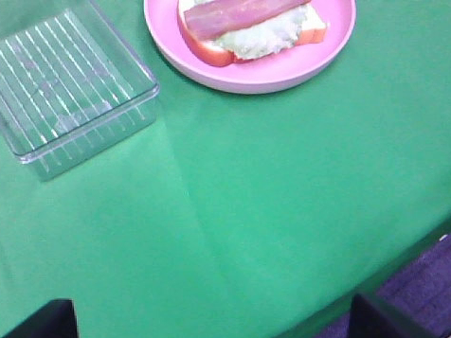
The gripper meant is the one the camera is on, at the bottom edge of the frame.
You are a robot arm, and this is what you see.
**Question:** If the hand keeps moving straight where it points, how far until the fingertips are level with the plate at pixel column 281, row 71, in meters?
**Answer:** 0.379 meters

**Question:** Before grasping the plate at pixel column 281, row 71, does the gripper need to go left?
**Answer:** no

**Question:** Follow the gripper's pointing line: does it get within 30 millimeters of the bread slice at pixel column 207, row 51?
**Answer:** no

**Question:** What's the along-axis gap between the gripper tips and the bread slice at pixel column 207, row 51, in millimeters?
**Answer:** 380 millimeters

